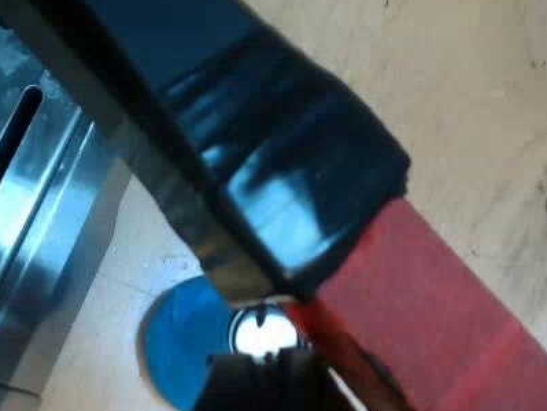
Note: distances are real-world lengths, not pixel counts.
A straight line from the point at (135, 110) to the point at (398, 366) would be 5.1 centimeters long.
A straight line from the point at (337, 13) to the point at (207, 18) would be 23.5 centimeters long.
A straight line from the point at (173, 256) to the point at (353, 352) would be 18.0 centimeters long.
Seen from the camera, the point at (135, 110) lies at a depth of 10.5 centimeters.
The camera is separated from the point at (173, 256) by 29.2 centimeters.
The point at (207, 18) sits 10.5 centimeters from the camera.
